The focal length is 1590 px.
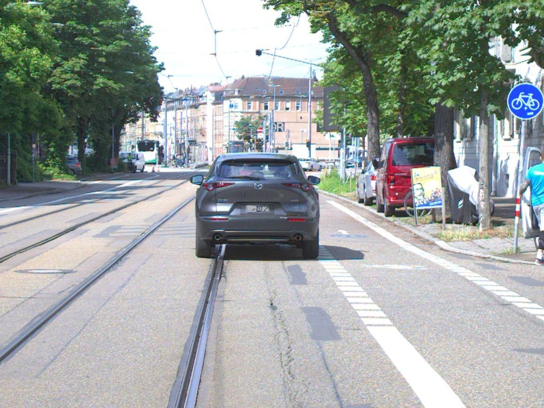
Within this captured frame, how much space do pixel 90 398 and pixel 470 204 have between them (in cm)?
2564

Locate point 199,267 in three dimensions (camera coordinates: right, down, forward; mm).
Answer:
(-935, 815, 20582)

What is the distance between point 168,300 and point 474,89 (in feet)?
49.8

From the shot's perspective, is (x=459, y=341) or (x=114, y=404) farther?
(x=459, y=341)

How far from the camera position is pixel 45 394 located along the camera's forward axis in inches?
390

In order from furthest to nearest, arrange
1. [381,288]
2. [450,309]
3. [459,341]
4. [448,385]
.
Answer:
[381,288] → [450,309] → [459,341] → [448,385]

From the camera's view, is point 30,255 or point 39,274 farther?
point 30,255

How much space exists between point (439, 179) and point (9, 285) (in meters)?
18.5

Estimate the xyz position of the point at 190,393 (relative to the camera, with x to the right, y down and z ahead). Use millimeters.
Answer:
(-521, 1204, 10171)

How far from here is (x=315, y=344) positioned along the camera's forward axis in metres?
12.6

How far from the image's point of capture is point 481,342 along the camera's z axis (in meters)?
13.0

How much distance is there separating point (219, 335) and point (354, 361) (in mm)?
1864

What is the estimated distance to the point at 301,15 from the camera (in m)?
54.9

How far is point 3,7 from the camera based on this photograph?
7053 centimetres

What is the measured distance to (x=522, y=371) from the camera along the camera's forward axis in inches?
442

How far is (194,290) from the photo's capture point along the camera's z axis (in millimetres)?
17316

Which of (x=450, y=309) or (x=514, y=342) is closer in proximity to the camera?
(x=514, y=342)

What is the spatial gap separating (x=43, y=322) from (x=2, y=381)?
3.48m

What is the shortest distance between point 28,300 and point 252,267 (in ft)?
17.5

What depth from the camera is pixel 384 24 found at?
149 ft

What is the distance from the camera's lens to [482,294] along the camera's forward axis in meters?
17.5

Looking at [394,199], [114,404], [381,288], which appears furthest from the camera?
[394,199]

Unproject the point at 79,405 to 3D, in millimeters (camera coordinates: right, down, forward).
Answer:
(-1151, 1198, 9518)
